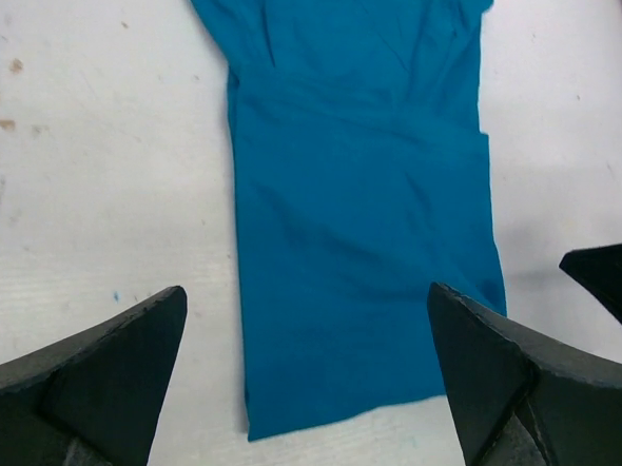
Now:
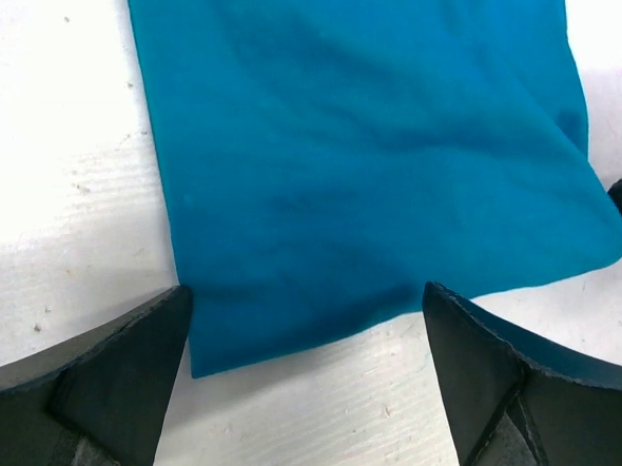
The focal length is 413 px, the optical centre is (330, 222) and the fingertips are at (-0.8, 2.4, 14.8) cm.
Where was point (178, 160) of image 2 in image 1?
[253, 300]
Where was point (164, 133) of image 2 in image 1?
[248, 283]
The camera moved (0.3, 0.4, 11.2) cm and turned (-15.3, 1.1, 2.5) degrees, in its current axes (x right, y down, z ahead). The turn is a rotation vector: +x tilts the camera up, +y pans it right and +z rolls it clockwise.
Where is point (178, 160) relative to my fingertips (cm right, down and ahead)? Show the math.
Match in image 1: (253, 300)
Lens distortion: small
Corrected for the turn = (253, 300) rotated by (15.3, -1.1, -2.5) degrees = (247, 192)
Disparity in x = 247 - 178 = 69 px
Pixels from centre = 247 - 330 = -83 px
Depth = (focal length * move right - pixels from centre * move ahead) / disparity = (413 * 0.3 - (-83) * 11.2) / 69 = (123.9 - (-929.6)) / 69 = 1053.5 / 69 = 15.3 cm
Right of the camera = (x - centre x) * depth / focal length = (178 - 330) * 15.3 / 413 = -5.6 cm
Down from the camera = (y - centre y) * depth / focal length = (160 - 222) * 15.3 / 413 = -2.3 cm
From the fingertips = (right, down, depth) - fingertips = (-5.6, -2.3, 15.3) - (-0.8, 2.4, 14.8) = (-4.8, -4.7, 0.5) cm
Between the fingers? no
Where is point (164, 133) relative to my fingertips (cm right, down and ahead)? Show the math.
Match in image 1: (248, 283)
Lens distortion: small
Corrected for the turn = (248, 283) rotated by (15.3, -1.1, -2.5) degrees = (240, 176)
Disparity in x = 240 - 164 = 76 px
Pixels from centre = 240 - 330 = -90 px
Depth = (focal length * move right - pixels from centre * move ahead) / disparity = (413 * 0.3 - (-90) * 11.2) / 76 = (123.9 - (-1008)) / 76 = 1131.9 / 76 = 14.9 cm
Right of the camera = (x - centre x) * depth / focal length = (164 - 330) * 14.9 / 413 = -6.0 cm
Down from the camera = (y - centre y) * depth / focal length = (133 - 222) * 14.9 / 413 = -3.2 cm
From the fingertips = (right, down, depth) - fingertips = (-6.0, -3.2, 14.9) - (-0.8, 2.4, 14.8) = (-5.2, -5.6, 0.1) cm
Between the fingers? no
